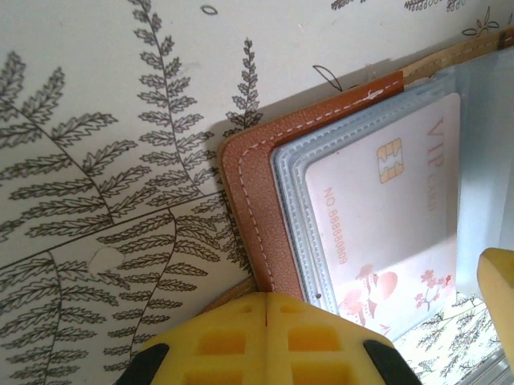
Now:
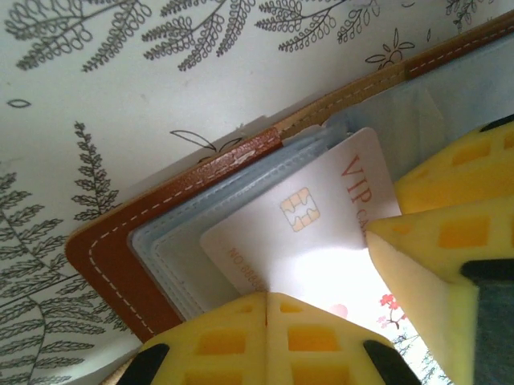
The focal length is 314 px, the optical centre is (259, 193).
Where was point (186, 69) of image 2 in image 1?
[336, 8]
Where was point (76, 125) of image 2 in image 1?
[246, 41]
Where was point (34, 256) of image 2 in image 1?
[184, 167]
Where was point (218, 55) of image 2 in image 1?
[361, 2]
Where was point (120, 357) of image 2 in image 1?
[225, 290]
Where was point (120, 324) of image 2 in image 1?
[233, 255]
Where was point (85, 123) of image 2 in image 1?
[253, 41]
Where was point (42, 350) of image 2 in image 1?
[166, 269]
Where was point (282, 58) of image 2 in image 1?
[406, 14]
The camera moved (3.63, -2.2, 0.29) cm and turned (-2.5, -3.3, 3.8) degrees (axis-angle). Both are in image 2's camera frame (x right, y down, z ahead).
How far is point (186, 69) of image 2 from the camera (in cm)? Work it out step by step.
Match in image 1: (336, 8)
Lens distortion: small
With the camera's turn undone = (336, 8) rotated by (2.5, 3.3, -3.8) degrees = (344, -20)
Disparity in x = 344 − 186 = 158 px
Pixels from centre = 344 − 259 = 85 px
Depth = (focal length × move right − pixels from centre × move ahead) ÷ disparity = (314 × 3.63 − 85 × 0.29) ÷ 158 = (1139.82 − 24.65) ÷ 158 = 1115.17 ÷ 158 = 7.1 cm
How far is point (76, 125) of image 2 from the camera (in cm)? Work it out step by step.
Match in image 1: (246, 41)
Lens distortion: small
With the camera's turn undone = (246, 41) rotated by (2.5, 3.3, -3.8) degrees = (253, 25)
Disparity in x = 253 − 76 = 177 px
Pixels from centre = 253 − 259 = -6 px
Depth = (focal length × move right − pixels from centre × move ahead) ÷ disparity = (314 × 3.63 − (-6) × 0.29) ÷ 177 = (1139.82 − (-1.74)) ÷ 177 = 1141.56 ÷ 177 = 6.4 cm
